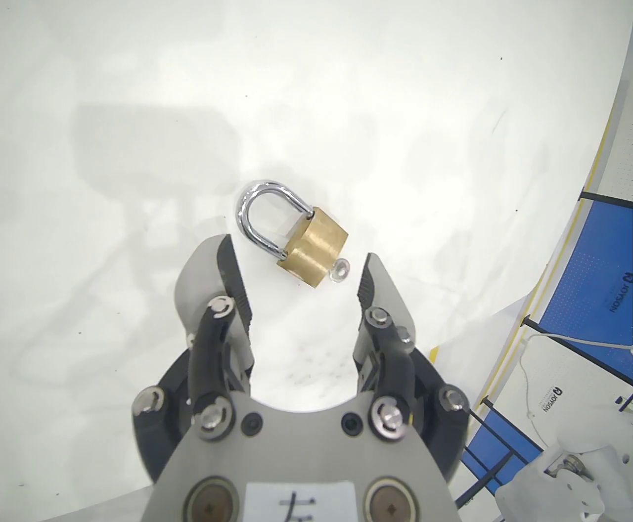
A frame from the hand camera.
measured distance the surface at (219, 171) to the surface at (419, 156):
148 mm
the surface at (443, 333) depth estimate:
350 mm
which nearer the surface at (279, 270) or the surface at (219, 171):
the surface at (219, 171)
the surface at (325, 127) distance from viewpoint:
139 mm
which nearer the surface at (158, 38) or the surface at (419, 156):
the surface at (158, 38)
